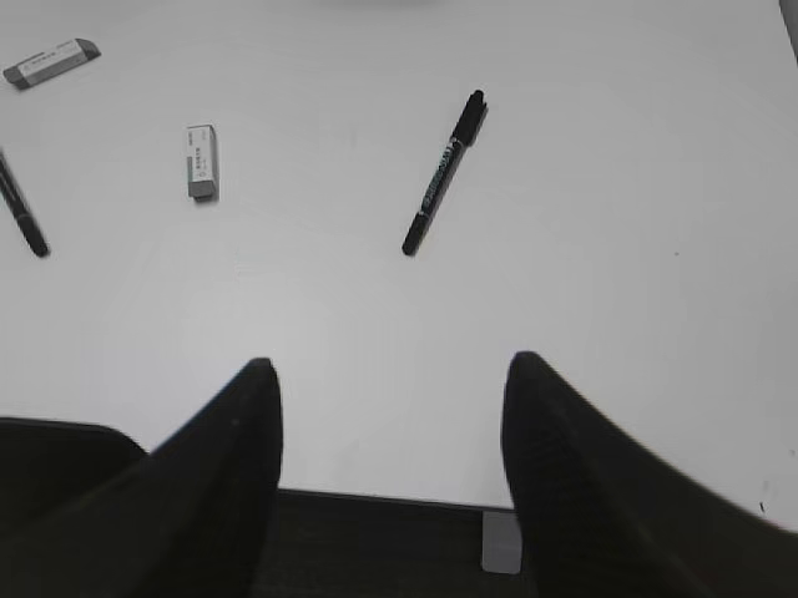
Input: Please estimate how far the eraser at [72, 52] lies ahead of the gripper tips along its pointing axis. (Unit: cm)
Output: Counting only the direction the gripper points, the eraser at [72, 52] is ahead of the jaw tips by 36.9 centimeters.
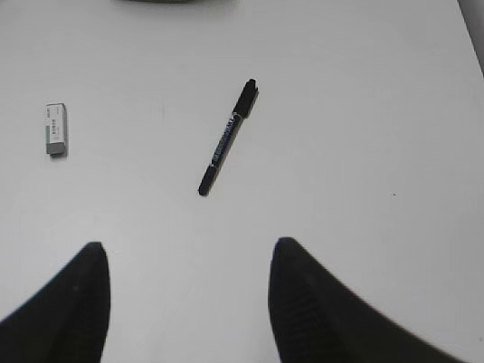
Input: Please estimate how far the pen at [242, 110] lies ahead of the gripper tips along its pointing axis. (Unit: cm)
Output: Counting only the direction the gripper points, the pen at [242, 110] is ahead of the jaw tips by 30.4 centimeters.
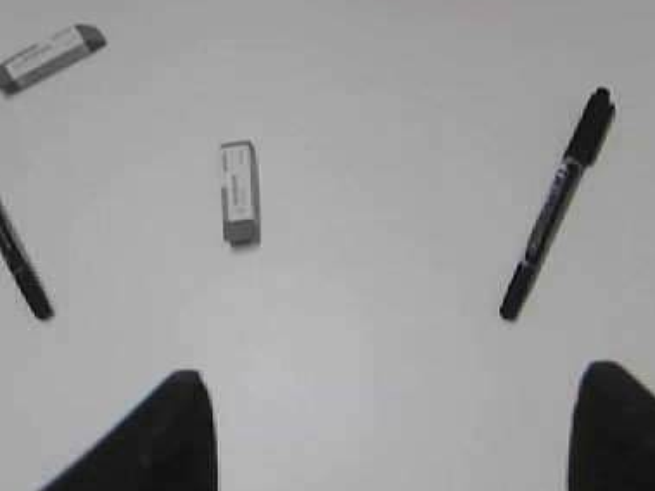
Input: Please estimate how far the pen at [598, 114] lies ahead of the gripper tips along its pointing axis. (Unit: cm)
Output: Counting only the direction the gripper points, the pen at [598, 114] is ahead of the jaw tips by 31.4 centimeters.
